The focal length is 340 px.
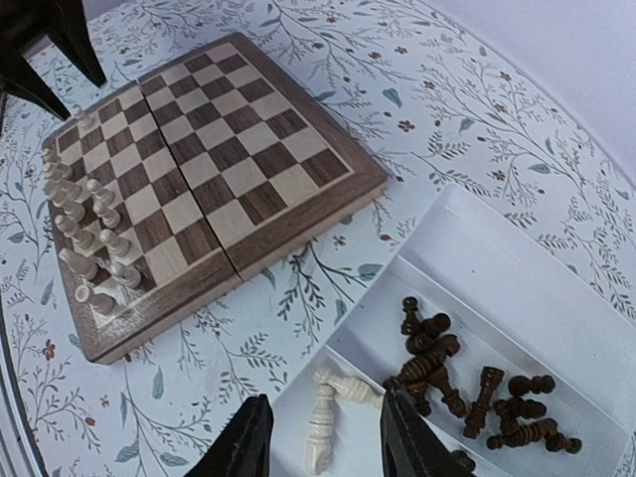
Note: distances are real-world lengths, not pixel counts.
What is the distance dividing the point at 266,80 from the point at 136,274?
228 millimetres

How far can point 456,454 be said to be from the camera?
19.3cm

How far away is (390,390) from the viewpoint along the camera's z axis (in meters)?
0.21

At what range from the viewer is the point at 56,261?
0.27m

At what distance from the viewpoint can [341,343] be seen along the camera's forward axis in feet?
0.78

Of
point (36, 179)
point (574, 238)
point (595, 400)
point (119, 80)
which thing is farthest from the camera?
point (119, 80)

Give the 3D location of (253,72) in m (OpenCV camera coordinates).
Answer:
(-0.071, -0.177, 0.332)

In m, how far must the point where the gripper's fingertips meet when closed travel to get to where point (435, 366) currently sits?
0.15

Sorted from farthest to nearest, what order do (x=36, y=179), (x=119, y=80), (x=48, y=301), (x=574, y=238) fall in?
(x=119, y=80) > (x=36, y=179) > (x=574, y=238) > (x=48, y=301)

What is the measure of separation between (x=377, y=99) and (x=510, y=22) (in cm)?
26.6

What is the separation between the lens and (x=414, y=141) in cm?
31.9

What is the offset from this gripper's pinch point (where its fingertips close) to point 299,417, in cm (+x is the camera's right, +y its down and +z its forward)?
(-1.5, 7.5, 12.2)

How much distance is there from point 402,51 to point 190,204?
0.33m

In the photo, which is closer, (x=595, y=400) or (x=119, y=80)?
(x=595, y=400)

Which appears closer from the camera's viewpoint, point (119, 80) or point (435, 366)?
point (435, 366)

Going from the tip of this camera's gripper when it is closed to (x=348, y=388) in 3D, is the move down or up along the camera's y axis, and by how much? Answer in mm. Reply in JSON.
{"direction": "down", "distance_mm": 49}

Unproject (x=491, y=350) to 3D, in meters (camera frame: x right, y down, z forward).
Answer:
(0.134, 0.089, 0.231)

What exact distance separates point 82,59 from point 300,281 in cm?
23.5

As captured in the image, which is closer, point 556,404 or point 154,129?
point 556,404

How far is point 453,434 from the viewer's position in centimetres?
20.5

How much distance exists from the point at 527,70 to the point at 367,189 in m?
0.35

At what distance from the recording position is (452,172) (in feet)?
0.99

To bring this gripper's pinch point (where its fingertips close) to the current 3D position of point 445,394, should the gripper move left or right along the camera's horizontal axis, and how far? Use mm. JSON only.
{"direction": "right", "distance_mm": 88}

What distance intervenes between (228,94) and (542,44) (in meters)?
0.42

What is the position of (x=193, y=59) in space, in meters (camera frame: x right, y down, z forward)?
(-0.151, -0.211, 0.348)

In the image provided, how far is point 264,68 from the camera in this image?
335 mm

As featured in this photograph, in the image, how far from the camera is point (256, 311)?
251 mm
